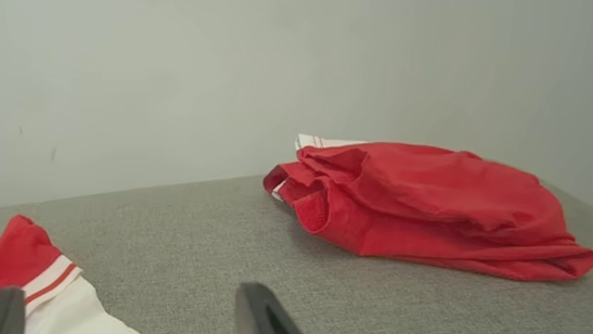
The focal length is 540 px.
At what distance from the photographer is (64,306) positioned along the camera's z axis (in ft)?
0.852

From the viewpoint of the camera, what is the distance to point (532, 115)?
2.380 ft

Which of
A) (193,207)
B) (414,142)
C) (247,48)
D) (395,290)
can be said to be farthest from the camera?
(414,142)

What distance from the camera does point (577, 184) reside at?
774 mm

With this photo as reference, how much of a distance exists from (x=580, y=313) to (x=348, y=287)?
11.4 centimetres

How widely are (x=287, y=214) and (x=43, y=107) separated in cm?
33.2

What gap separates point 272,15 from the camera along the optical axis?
1.982 feet

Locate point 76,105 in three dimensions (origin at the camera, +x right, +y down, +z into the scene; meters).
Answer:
(-0.241, -0.072, 0.572)

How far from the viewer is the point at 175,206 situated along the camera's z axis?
16.20 inches

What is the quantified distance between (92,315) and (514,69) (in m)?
0.582

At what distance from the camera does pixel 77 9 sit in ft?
1.780

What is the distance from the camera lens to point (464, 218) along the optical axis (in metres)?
0.328

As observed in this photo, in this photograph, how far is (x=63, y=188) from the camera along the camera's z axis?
0.597 m

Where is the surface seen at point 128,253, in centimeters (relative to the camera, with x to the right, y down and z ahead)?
(-10.8, 5.6, 33.7)

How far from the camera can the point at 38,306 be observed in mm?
256

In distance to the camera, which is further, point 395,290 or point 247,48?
point 247,48

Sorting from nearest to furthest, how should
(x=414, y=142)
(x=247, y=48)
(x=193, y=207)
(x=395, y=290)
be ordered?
(x=395, y=290), (x=193, y=207), (x=247, y=48), (x=414, y=142)

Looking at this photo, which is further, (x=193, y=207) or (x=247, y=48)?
(x=247, y=48)

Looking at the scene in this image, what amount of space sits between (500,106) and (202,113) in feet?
1.132

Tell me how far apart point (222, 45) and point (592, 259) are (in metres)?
0.399

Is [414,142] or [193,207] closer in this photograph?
[193,207]

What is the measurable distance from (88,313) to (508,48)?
577 millimetres

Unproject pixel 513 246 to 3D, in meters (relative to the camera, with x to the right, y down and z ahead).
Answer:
(0.119, 0.047, 0.339)
